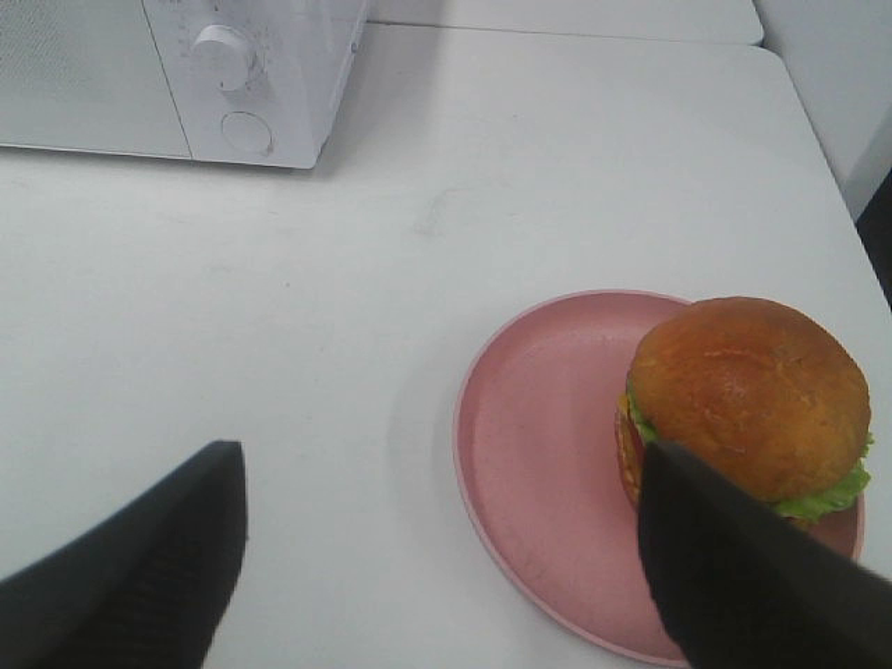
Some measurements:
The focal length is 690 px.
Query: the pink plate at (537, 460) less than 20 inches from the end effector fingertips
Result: yes
